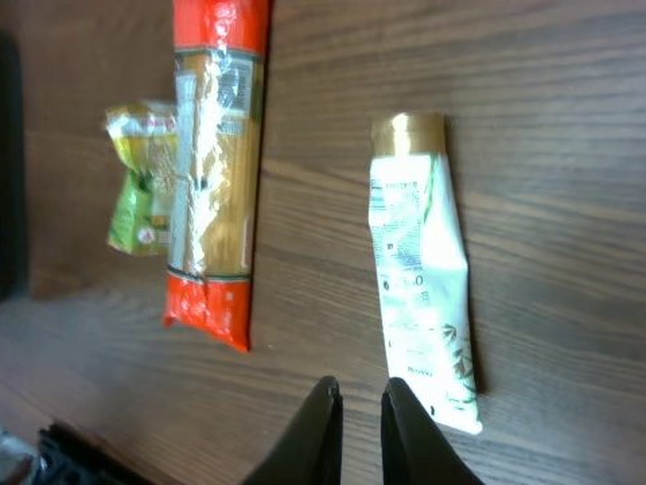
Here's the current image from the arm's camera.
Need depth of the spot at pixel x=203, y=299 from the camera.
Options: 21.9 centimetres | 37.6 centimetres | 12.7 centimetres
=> 37.6 centimetres
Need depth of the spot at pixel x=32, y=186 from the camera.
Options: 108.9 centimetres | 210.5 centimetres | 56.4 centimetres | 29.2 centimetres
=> 56.4 centimetres
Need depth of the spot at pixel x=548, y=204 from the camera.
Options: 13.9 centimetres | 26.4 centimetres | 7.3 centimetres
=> 26.4 centimetres
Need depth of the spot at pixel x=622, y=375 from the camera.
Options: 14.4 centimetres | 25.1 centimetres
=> 25.1 centimetres
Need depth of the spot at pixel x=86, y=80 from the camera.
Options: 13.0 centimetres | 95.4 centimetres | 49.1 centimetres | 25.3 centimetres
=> 49.1 centimetres
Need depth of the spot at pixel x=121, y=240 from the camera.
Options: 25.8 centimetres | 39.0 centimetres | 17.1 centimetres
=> 39.0 centimetres
